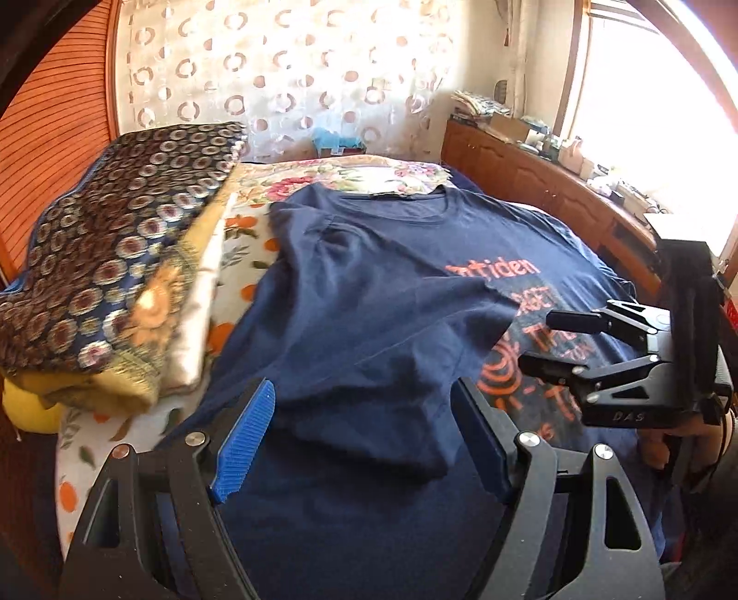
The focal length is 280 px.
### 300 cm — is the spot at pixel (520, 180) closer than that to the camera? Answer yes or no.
Yes

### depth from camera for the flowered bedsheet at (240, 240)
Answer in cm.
The depth is 26.9 cm.

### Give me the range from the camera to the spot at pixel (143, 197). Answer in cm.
14.5 cm.

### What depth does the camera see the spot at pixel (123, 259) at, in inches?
It's 4.2 in away.

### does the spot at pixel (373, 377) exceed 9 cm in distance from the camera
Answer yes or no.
Yes

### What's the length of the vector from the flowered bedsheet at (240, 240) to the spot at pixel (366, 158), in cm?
Straight line: 128.4 cm.

